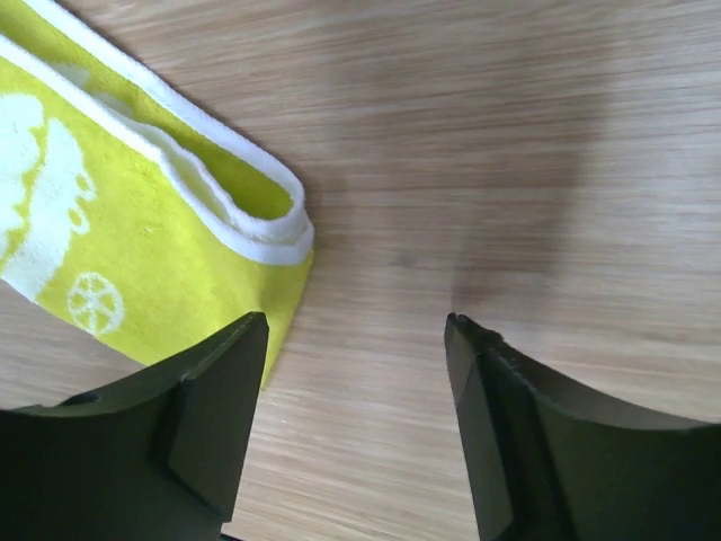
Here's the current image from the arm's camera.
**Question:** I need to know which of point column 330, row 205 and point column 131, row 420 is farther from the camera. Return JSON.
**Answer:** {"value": "point column 330, row 205"}

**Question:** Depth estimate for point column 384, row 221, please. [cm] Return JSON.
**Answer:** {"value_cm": 14.7}

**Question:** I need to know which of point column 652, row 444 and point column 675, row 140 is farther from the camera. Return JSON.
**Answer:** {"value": "point column 675, row 140"}

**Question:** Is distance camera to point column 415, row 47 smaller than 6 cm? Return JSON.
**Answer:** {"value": false}

